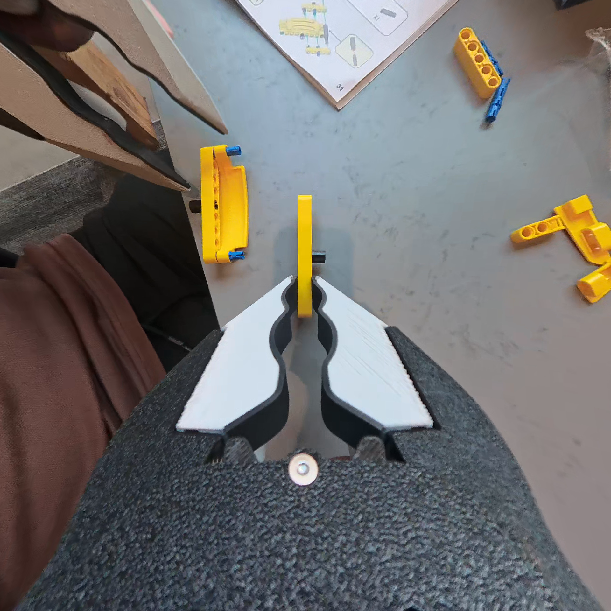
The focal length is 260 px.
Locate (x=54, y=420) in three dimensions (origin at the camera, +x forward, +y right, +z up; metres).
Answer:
(0.186, -0.182, -0.084)

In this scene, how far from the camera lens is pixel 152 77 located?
4.61 inches

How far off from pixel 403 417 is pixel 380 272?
0.341 ft

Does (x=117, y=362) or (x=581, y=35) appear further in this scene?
(x=117, y=362)

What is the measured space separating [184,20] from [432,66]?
0.556ft

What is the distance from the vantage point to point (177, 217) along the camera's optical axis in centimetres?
28.5

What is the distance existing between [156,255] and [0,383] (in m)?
0.16

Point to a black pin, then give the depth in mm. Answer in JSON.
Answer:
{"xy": [319, 256], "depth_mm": 149}

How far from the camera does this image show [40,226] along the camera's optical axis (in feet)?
3.26

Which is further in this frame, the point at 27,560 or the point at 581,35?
the point at 27,560

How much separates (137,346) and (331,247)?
20.5 centimetres

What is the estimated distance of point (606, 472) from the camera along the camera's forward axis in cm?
13.6

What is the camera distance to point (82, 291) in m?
0.25

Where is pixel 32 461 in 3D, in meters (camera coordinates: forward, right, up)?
(0.172, -0.183, -0.105)

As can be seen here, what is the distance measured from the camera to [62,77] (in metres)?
0.13

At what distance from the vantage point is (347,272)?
15.8 cm

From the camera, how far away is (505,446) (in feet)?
0.20

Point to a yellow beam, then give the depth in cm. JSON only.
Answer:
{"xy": [304, 238], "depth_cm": 14.7}
